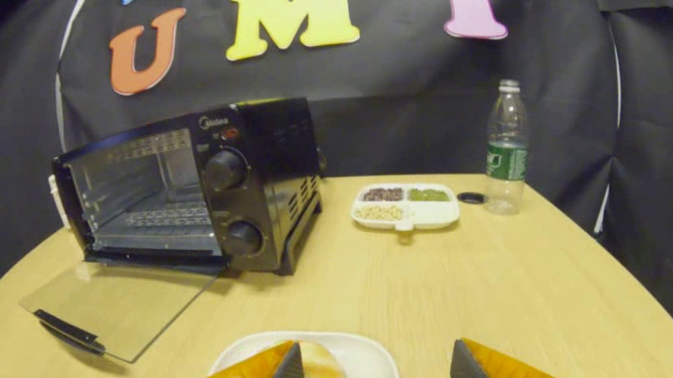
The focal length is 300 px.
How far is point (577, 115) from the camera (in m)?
0.61
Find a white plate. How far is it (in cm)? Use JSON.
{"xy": [427, 213], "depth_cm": 41.5}
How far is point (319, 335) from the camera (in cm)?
22.2
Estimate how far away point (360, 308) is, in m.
0.27
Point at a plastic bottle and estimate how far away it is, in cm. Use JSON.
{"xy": [509, 118], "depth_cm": 35.3}
